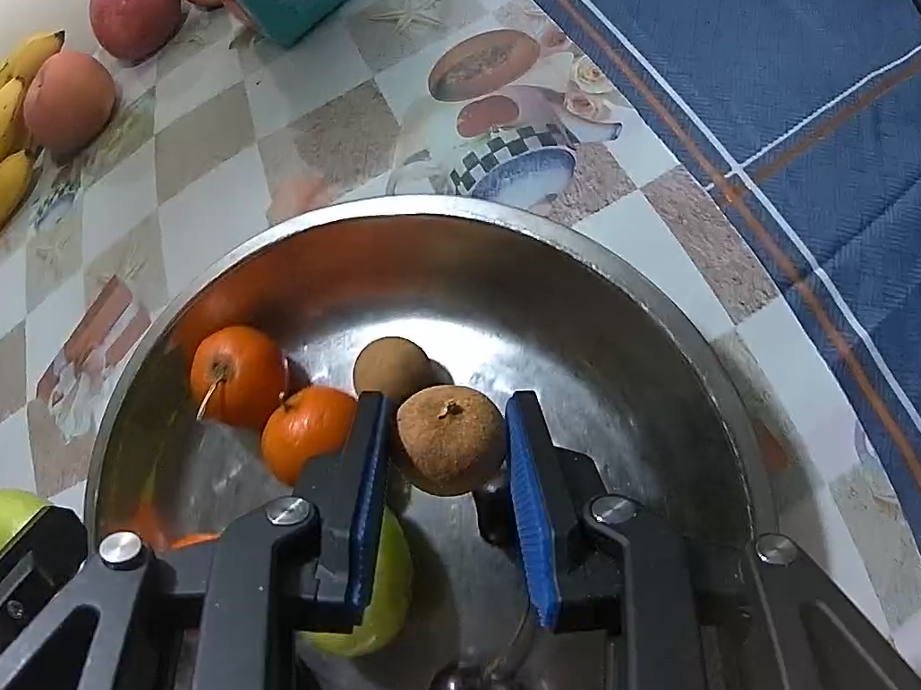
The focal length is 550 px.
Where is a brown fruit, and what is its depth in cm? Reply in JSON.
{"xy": [449, 440], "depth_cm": 10.9}
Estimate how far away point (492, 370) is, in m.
0.181
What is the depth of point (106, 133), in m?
0.327
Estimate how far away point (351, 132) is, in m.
0.244
